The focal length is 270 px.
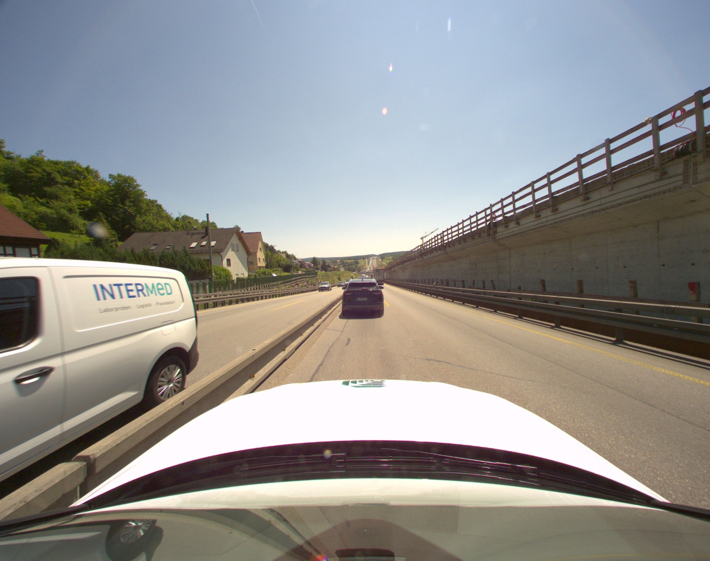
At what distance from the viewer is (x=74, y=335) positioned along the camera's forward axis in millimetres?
2229

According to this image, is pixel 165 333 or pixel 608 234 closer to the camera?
pixel 165 333

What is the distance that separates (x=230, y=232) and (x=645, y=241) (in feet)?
165

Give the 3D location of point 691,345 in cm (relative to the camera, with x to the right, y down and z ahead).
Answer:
(672, 132, 538)

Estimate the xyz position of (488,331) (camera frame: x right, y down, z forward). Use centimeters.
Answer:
(368, 147, 757)

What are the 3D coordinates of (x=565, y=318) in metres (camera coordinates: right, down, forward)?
(6.81, 1.29, 8.78)

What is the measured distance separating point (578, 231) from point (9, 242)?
4167 cm

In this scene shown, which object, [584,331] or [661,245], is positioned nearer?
[584,331]

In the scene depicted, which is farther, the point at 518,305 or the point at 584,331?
the point at 518,305

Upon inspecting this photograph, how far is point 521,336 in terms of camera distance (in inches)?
266

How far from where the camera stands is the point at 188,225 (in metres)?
58.9

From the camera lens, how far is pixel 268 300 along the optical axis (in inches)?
948

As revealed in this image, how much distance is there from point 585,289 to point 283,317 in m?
13.1

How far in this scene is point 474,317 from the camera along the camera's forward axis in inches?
407

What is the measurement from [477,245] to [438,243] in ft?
30.8

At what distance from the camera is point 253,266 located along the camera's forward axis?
57.4 meters

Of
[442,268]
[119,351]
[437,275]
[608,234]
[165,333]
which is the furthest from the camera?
[437,275]

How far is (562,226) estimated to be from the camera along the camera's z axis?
11585 mm

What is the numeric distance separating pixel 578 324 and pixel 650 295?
3.10m

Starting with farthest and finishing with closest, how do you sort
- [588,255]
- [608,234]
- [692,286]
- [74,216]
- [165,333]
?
[74,216] → [588,255] → [608,234] → [692,286] → [165,333]

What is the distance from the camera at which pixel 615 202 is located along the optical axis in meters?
8.91

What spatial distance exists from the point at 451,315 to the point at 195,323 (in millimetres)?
9368

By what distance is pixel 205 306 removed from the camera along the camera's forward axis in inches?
163
